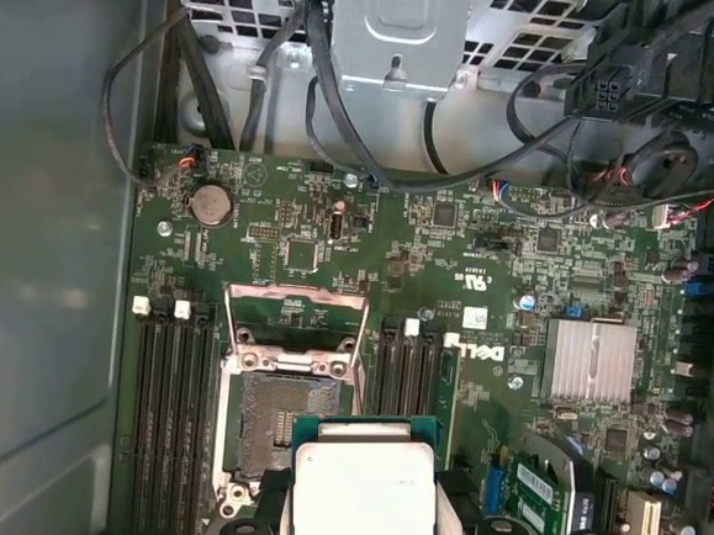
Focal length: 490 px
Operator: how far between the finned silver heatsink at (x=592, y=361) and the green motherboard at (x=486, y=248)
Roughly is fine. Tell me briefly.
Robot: Around 8 centimetres.
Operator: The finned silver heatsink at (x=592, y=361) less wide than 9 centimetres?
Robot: yes
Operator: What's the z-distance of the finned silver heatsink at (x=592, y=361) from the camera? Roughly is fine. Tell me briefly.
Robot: It's about 26 centimetres away.
